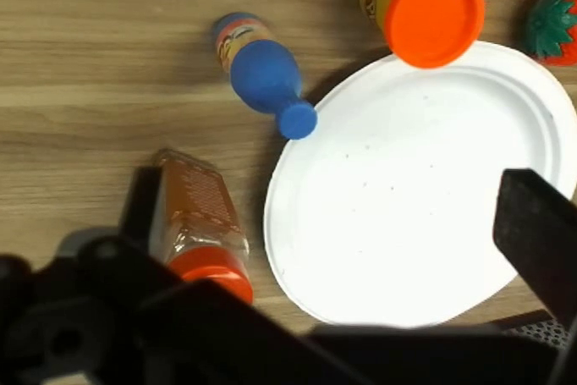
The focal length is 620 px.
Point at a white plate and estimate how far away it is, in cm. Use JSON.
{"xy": [387, 259], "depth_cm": 44.3}
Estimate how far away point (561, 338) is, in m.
0.469
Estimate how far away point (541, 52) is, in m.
0.365
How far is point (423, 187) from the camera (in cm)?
42.3
